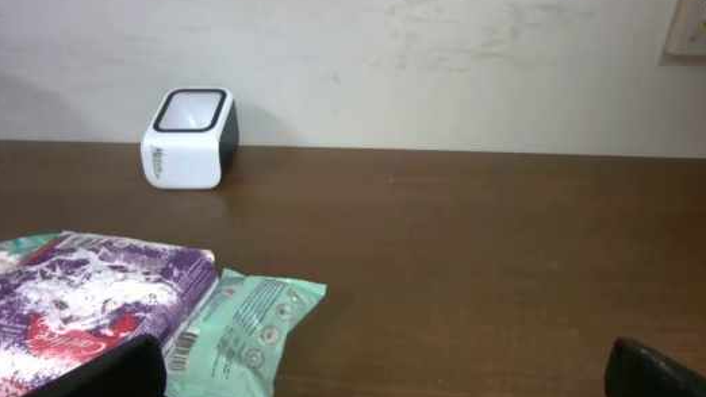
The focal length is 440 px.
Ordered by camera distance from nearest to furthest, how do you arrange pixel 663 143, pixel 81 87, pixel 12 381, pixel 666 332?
pixel 12 381
pixel 666 332
pixel 663 143
pixel 81 87

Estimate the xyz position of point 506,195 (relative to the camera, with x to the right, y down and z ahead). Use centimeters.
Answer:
(18.1, -0.4, 50.4)

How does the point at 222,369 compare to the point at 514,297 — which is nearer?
the point at 222,369

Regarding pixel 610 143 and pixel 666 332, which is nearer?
pixel 666 332

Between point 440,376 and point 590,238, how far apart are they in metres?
0.24

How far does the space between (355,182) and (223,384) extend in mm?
322

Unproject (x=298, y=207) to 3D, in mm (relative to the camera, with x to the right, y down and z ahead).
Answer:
(-60, 10, 495)

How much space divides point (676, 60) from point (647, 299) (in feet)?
1.15

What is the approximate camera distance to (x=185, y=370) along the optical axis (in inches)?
10.09

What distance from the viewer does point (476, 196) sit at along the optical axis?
502 millimetres

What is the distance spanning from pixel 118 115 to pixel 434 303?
0.54m

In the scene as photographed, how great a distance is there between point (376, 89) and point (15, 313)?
1.459 ft

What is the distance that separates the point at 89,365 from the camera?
80mm

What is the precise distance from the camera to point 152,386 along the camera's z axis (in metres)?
0.09

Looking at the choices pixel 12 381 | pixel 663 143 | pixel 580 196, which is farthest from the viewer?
pixel 663 143

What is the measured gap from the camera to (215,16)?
0.56 metres

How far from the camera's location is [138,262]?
0.31 meters

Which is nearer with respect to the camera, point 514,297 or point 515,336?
point 515,336

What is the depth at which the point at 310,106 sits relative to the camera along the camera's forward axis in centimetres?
60.7

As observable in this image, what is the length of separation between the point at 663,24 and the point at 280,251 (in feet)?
1.71

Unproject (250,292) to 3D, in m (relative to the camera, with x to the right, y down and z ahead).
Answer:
(-0.070, 0.066, 0.311)

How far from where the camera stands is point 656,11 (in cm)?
49.6

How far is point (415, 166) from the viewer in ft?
1.88
